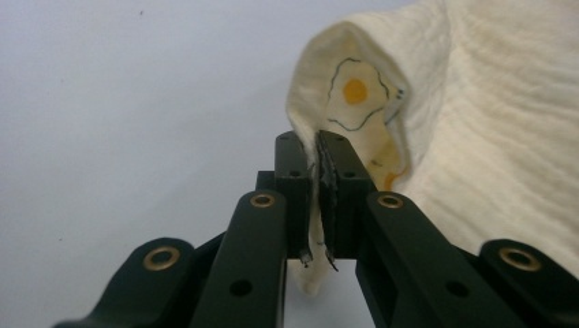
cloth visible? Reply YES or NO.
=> YES
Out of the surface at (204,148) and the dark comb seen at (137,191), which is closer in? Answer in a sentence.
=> There isn't a dark comb in this view.
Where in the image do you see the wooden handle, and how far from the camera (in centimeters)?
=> I can't tell, because I don't see any wooden handle.
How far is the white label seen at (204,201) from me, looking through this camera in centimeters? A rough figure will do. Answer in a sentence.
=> I can't see the white label here.
